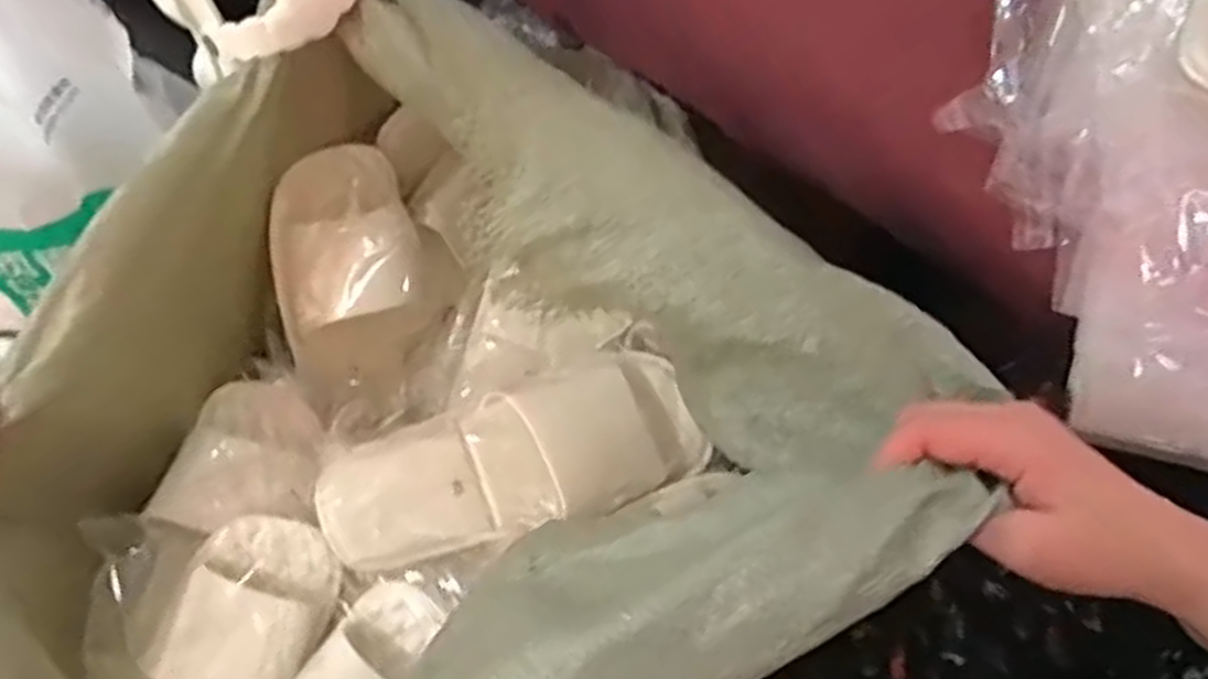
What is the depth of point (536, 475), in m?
0.568
